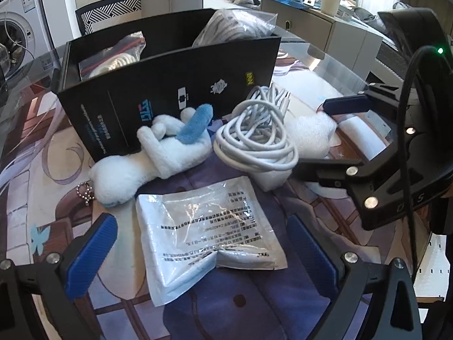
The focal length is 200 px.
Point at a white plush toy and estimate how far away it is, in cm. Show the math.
Pixel: (117, 176)
Opposite edges: (140, 127), (166, 178)
Span in pixels = sqrt((166 - 140)^2 + (178 - 127)^2) = 57 px
Real span ≈ 3.6 cm
Distance from the camera = focal length * real span / span in pixels = 200 * 3.6 / 57 = 12.6 cm
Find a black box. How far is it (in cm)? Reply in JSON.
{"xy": [173, 76], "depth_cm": 12.6}
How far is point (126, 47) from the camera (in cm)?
16.8
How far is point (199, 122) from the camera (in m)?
0.13
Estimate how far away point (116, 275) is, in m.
0.10
